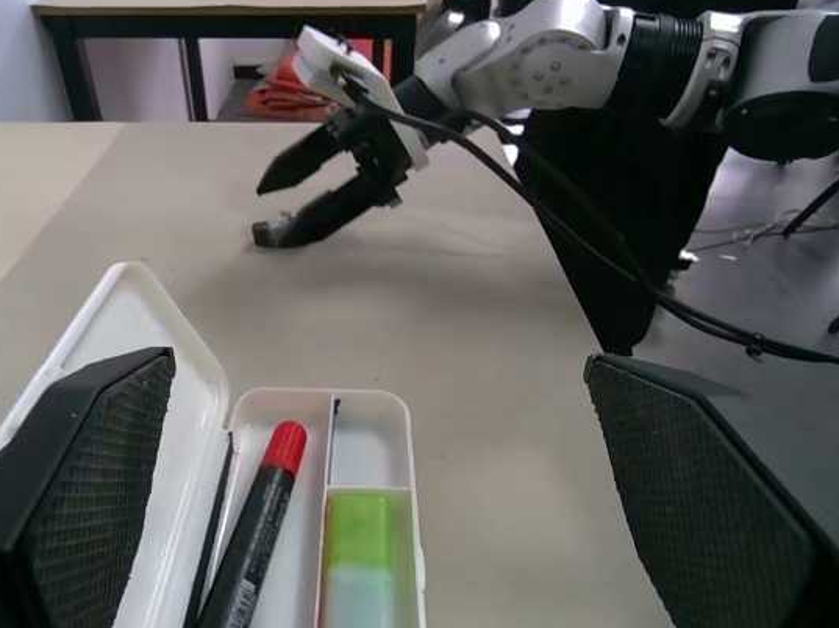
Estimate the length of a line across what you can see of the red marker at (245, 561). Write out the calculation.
Actual size ≈ 1.7 cm
Endpoints: (225, 554), (266, 569)
Apparent size = √((266 − 225)² + (569 − 554)²) = 44 px
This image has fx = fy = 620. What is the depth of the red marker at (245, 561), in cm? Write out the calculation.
Depth = focal length × actual size / apparent size = 620 × 1.7 / 44 = 24.0 cm
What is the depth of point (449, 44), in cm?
39.6
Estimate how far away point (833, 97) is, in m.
0.31
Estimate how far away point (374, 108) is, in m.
0.38
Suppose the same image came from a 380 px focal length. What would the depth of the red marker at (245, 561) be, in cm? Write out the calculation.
Depth = focal length × actual size / apparent size = 380 × 1.7 / 44 = 14.7 cm
